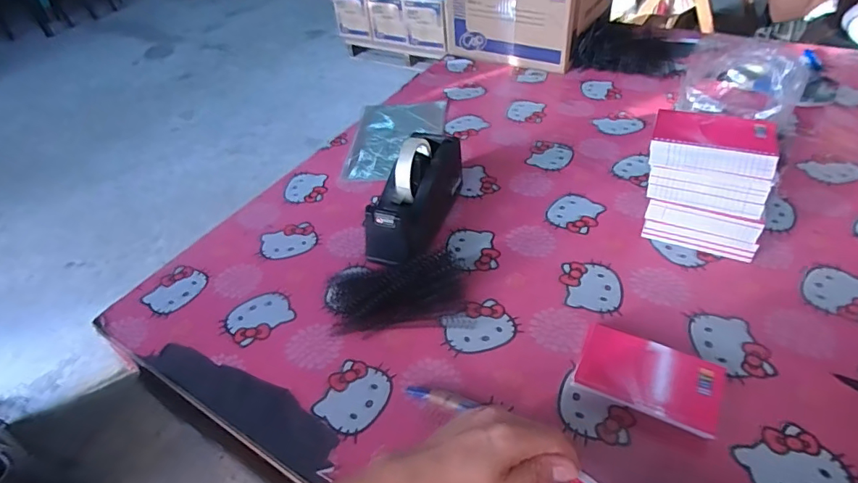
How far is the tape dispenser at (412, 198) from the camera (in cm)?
66.9
